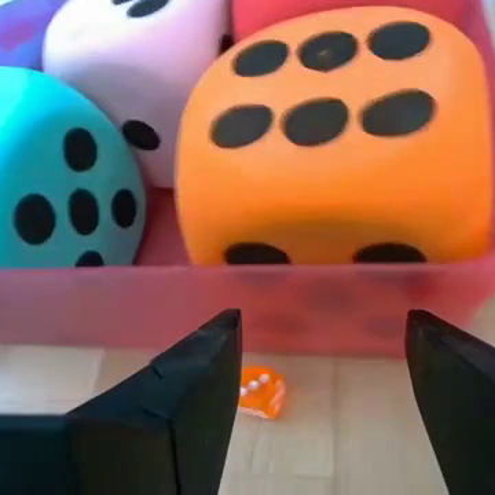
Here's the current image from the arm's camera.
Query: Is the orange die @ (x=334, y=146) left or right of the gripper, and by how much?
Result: 0.4 centimetres to the right
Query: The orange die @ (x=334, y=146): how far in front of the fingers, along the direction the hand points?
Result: around 2.1 centimetres
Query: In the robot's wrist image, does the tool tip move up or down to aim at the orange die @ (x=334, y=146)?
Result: up
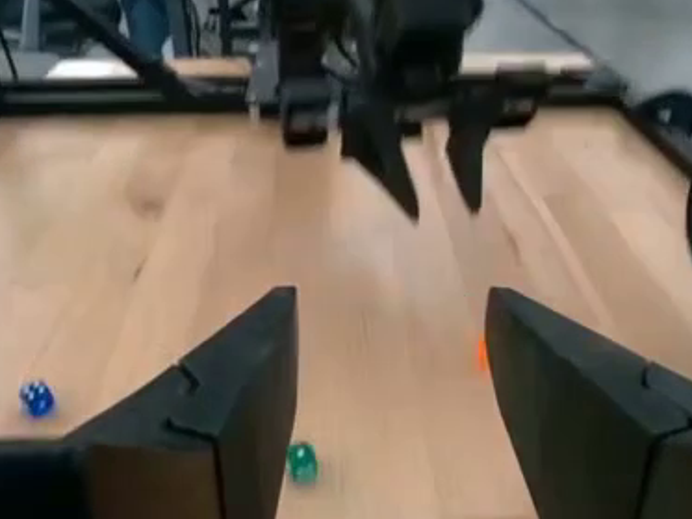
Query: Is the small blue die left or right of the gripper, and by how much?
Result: 18.1 centimetres to the left
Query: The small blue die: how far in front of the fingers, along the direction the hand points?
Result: around 18.1 centimetres
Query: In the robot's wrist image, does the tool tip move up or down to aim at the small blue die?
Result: down
